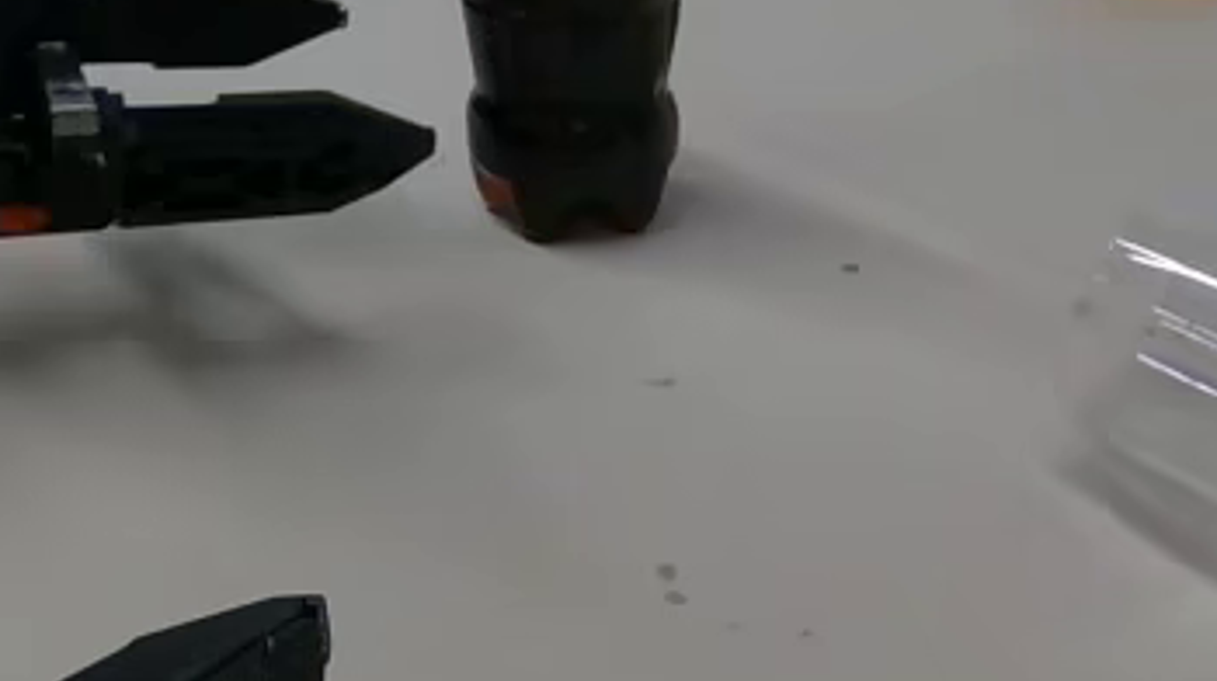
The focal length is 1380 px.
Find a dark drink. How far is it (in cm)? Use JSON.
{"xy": [568, 1], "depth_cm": 34.5}
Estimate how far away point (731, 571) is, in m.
0.275
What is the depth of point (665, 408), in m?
0.322
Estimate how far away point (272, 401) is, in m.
0.317
